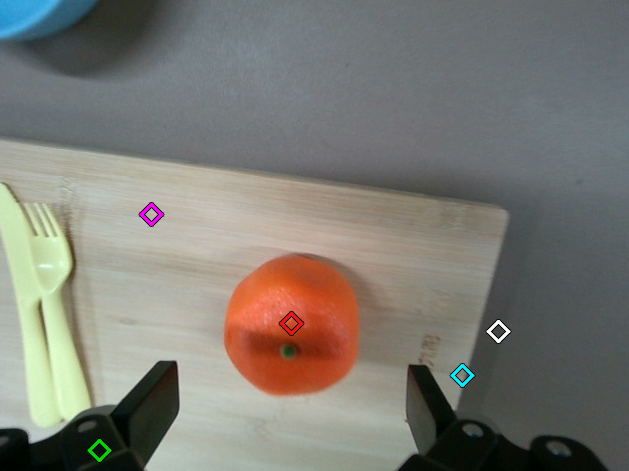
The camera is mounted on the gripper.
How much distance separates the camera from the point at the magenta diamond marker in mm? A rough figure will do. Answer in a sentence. From the viewpoint of this photo, the point at the magenta diamond marker is 234 mm away.
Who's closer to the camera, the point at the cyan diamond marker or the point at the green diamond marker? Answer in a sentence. Of the point at the cyan diamond marker and the point at the green diamond marker, nearest the camera position is the point at the green diamond marker.
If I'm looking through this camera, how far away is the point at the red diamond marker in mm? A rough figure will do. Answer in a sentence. The photo places the point at the red diamond marker at a depth of 185 mm.
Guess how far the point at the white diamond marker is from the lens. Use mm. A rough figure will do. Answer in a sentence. In this image, the depth of the point at the white diamond marker is roughly 251 mm.
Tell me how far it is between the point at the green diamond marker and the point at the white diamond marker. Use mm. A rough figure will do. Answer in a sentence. In the real scene, the point at the green diamond marker and the point at the white diamond marker are separated by 234 mm, point to point.
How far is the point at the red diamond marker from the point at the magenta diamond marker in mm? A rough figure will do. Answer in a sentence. Going straight from the point at the red diamond marker to the point at the magenta diamond marker covers 114 mm.
